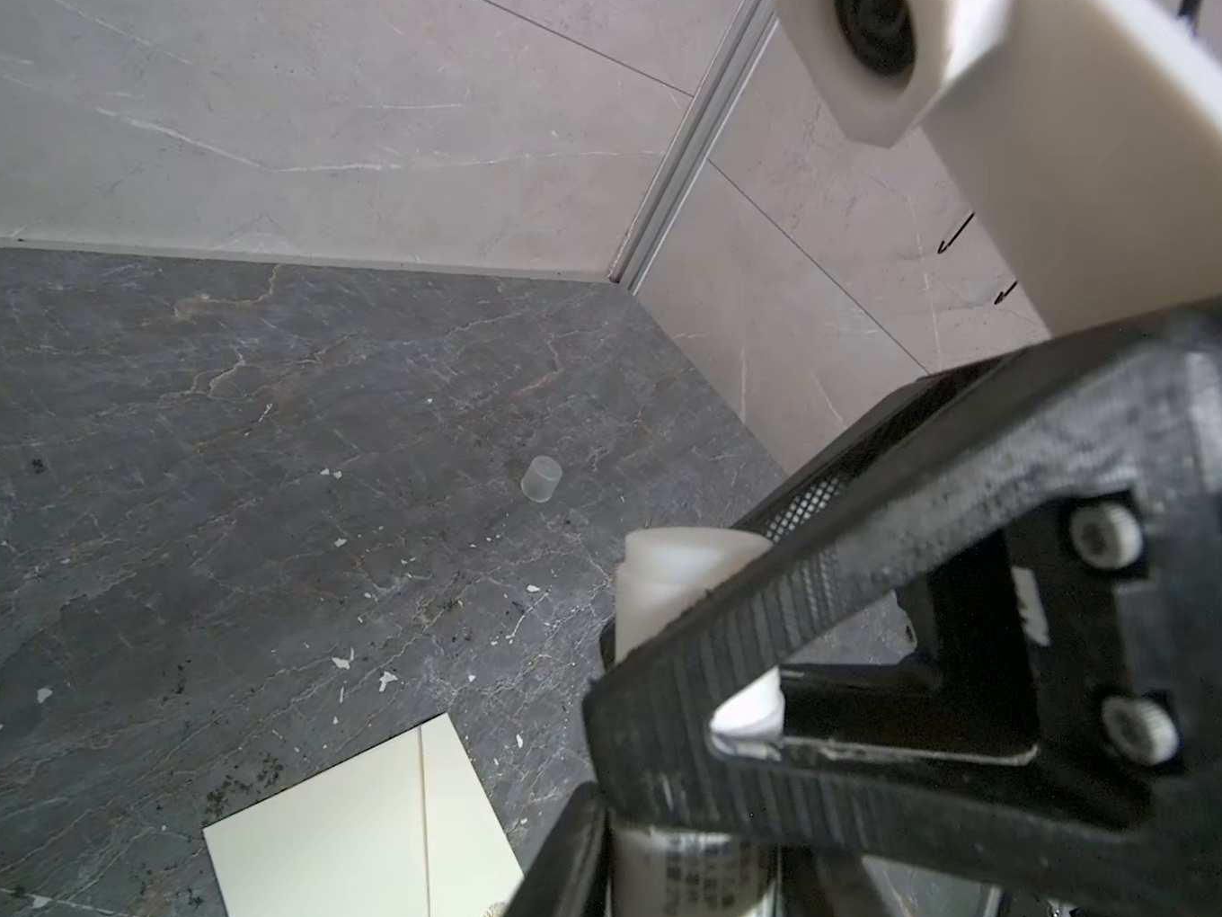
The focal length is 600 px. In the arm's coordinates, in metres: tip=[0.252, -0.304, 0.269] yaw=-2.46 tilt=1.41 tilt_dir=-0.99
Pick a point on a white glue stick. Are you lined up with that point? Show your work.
White glue stick: pixel (692, 898)
Where the gripper would land if it went straight down: (689, 824)
Offset right in the picture ≈ -0.006 m
Offset up in the picture ≈ -0.013 m
Picture right, in the arm's axes = (cos(yaw), sin(yaw)) = (cos(-2.46), sin(-2.46)) = (-0.777, -0.630)
Picture up, in the arm's axes = (-sin(yaw), cos(yaw)) = (0.630, -0.777)
Move = offset right × picture right + offset up × picture up = -0.006 × (-0.777, -0.630) + (-0.013) × (0.630, -0.777) = (-0.004, 0.014) m
Target = tip + move = (0.252, -0.304) + (-0.004, 0.014) = (0.248, -0.290) m
Length of the move = √((-0.004)² + 0.014²) = 0.015 m
Lined up (within 0.02 m)? 0.015 < 0.02, so yes
